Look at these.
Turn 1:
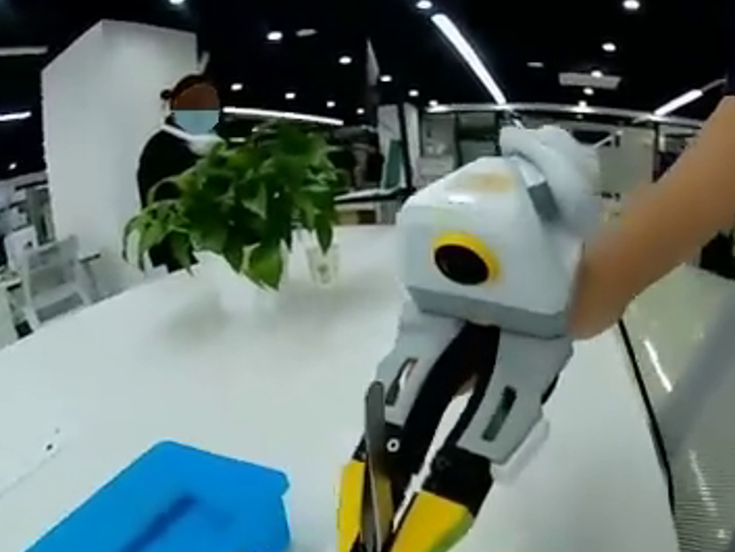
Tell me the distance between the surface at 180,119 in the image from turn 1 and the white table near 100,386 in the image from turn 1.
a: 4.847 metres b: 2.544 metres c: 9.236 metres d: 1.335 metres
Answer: d
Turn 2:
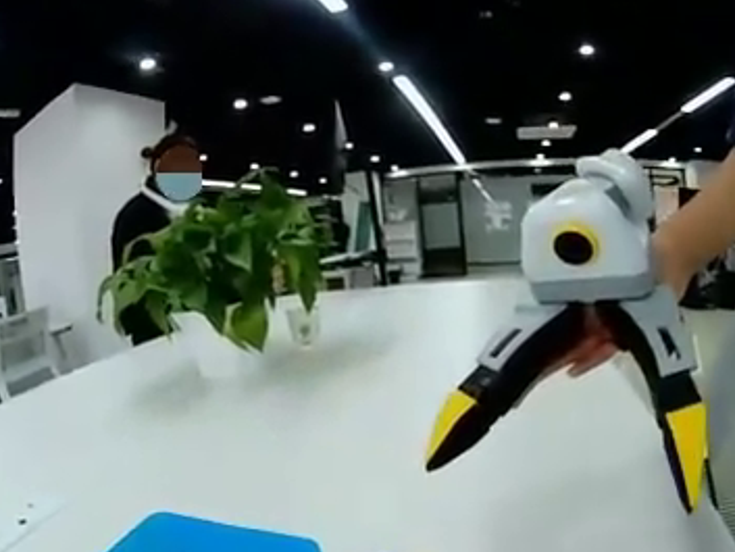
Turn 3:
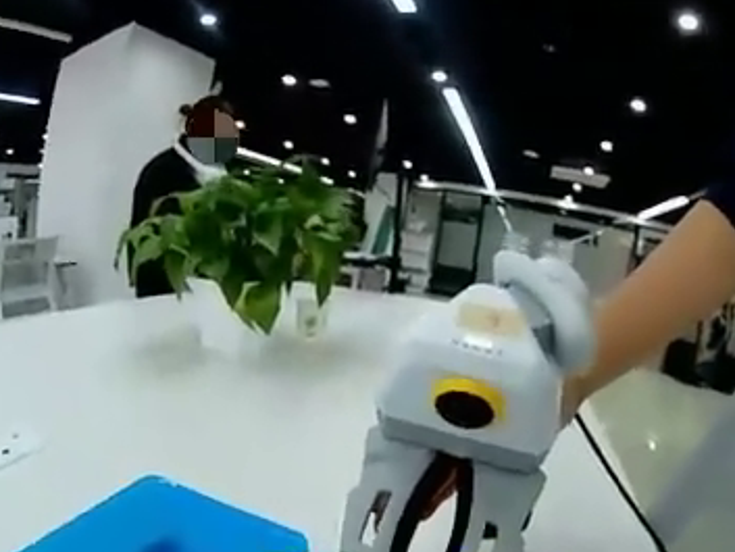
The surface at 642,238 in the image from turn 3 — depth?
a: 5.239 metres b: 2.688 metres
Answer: a
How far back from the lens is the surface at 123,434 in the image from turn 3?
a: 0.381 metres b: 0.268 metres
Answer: a
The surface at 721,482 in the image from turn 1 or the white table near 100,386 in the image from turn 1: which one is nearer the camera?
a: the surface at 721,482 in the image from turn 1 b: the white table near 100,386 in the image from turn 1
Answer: a
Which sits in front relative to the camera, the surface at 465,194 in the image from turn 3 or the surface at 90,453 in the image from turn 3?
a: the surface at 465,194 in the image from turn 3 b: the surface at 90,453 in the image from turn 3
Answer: b
